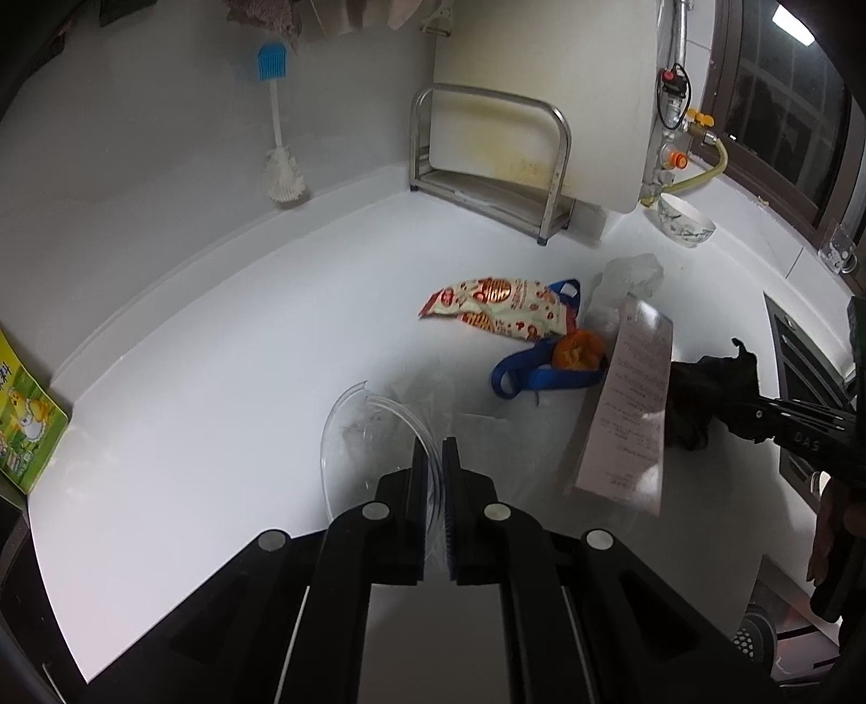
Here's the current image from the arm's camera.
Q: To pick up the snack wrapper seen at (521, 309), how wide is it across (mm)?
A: 43 millimeters
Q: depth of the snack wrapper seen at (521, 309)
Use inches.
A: 9.4 inches
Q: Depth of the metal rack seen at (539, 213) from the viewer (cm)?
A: 36.7 centimeters
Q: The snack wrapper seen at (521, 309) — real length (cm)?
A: 11.4 centimeters
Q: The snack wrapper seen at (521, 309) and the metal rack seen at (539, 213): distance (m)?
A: 0.205 meters
